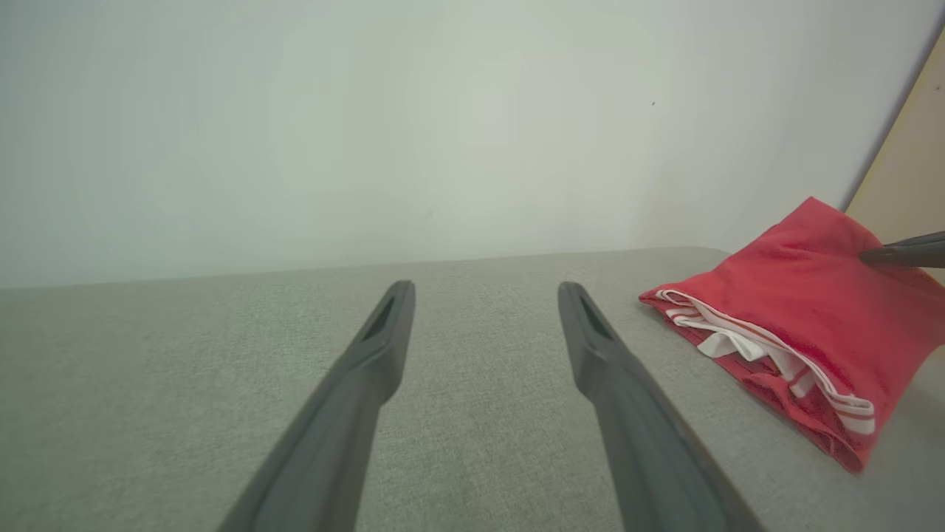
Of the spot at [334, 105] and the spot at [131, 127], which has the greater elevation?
The spot at [334, 105] is higher.

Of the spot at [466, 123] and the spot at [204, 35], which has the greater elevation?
The spot at [204, 35] is higher.

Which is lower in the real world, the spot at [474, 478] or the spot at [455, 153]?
The spot at [474, 478] is lower.

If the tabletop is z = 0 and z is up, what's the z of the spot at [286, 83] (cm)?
It's 14.3 cm up.

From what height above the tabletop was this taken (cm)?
The camera is at 16.1 cm.

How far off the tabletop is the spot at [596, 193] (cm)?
Its height is 3.2 cm.

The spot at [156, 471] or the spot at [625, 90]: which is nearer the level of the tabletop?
It's the spot at [156, 471].

